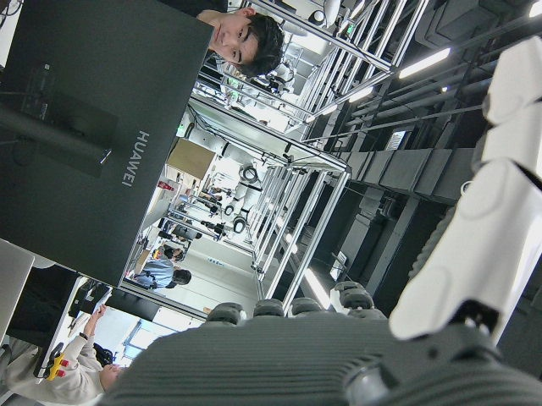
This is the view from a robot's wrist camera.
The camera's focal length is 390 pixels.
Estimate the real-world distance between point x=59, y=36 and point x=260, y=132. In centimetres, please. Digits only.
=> 160.2
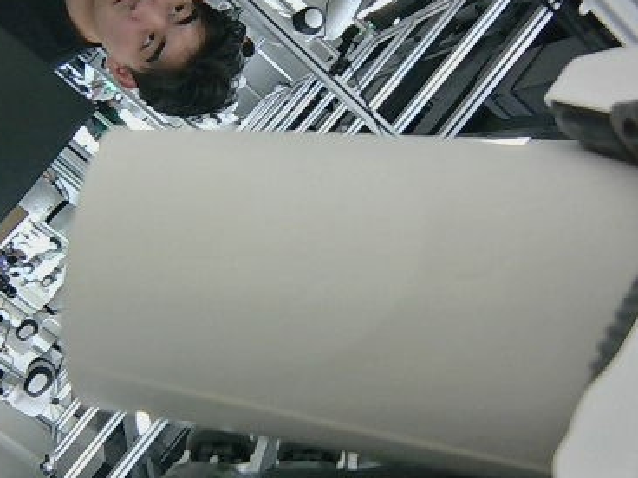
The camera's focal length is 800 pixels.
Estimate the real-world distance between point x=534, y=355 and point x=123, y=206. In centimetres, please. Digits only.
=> 6.7
